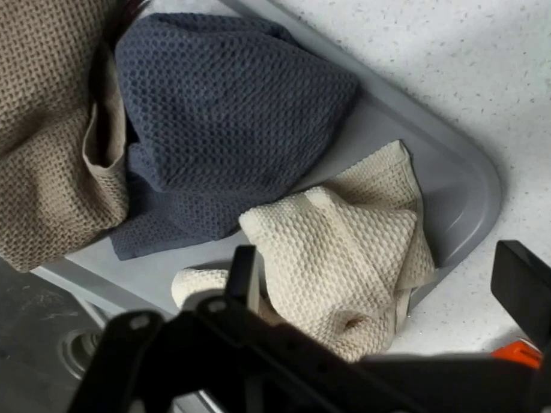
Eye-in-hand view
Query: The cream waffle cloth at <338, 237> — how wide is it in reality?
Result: 4.7 in
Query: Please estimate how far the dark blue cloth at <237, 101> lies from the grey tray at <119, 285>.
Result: 9.3 in
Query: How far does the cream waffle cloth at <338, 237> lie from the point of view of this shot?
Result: 12.2 in
